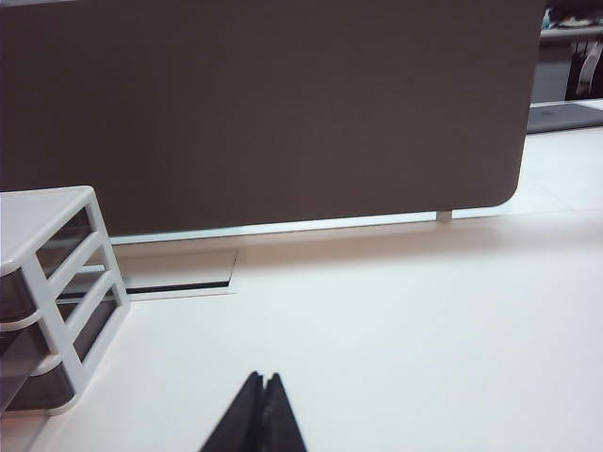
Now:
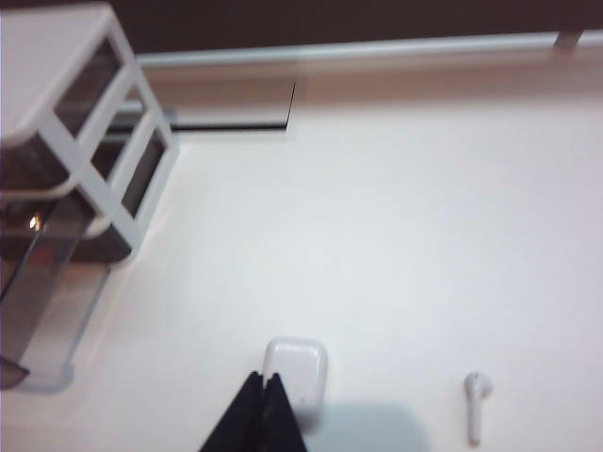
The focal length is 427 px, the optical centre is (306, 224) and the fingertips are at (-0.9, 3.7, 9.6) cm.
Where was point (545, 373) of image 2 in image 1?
out of view
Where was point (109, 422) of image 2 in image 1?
out of view
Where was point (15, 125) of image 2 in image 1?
[3, 261]
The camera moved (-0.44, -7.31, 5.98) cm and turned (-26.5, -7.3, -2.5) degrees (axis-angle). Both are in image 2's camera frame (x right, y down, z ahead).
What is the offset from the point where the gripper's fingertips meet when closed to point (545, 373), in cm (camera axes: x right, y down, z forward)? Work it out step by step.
Match in image 1: out of view, so can't triangulate
Depth ≈ 28.7 cm
Right of the camera ≈ 15.9 cm
Down from the camera ≈ 9.9 cm
From the fingertips = (right, down, depth) − fingertips = (15.9, 9.9, 28.7) − (-0.9, 3.7, 9.6) = (16.8, 6.2, 19.1) cm
If I closed now, would that point be between the fingertips? no
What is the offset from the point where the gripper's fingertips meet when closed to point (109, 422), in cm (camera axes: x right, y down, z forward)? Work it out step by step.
Match in image 1: out of view, so can't triangulate
Depth ≈ 30.1 cm
Right of the camera ≈ -13.8 cm
Down from the camera ≈ 13.8 cm
From the fingertips = (right, down, depth) − fingertips = (-13.8, 13.8, 30.1) − (-0.9, 3.7, 9.6) = (-12.9, 10.1, 20.5) cm
If I closed now, would that point be between the fingertips? no
